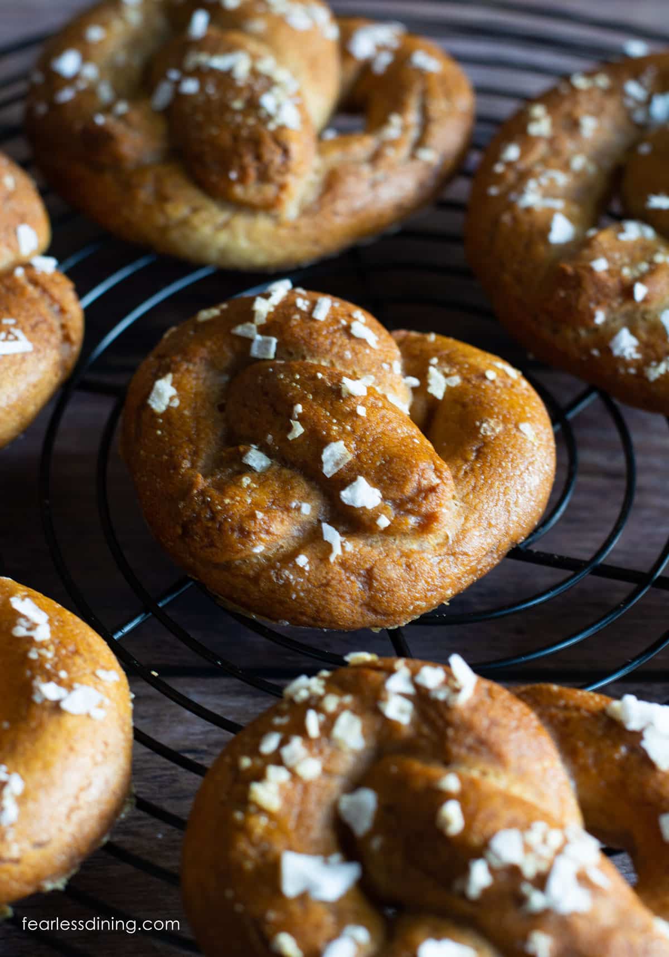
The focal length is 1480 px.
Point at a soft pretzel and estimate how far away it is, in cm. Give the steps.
Location: (333, 460)
Edges: (126, 422), (547, 495)
Size in pixels = sqrt((547 - 126)**2 + (495 - 422)**2) = 427 px
Physical size ~ 9.3 cm
Distance from the camera = focal length * physical size / size in pixels = 1480 * 9.3 / 427 = 32.2 cm
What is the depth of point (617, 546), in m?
0.366
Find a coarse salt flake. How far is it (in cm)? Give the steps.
Location: (316, 875)
Edges: (281, 873), (358, 879)
Size in pixels = sqrt((358 - 281)**2 + (879 - 873)**2) = 77 px
Physical size ~ 1.4 cm
Distance from the camera = focal length * physical size / size in pixels = 1480 * 1.4 / 77 = 26.9 cm
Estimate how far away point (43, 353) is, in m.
0.351
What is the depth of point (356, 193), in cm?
38.6
